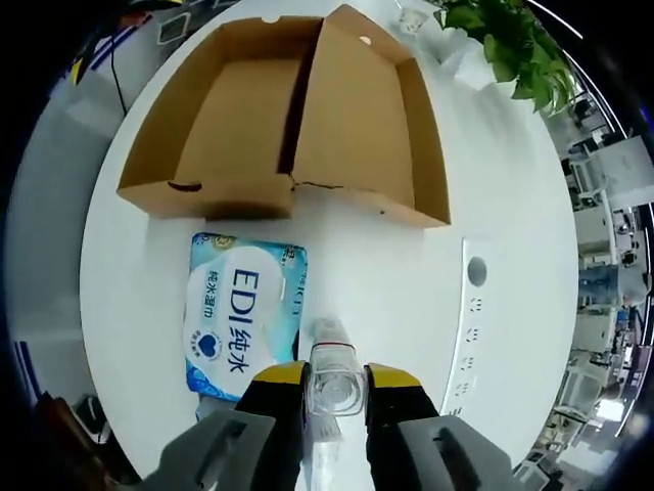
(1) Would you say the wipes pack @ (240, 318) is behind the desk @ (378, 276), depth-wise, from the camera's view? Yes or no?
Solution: No.
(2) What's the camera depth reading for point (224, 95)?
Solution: 7.8 inches.
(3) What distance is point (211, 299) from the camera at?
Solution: 5.1 inches.
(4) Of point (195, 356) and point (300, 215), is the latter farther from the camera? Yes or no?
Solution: Yes.
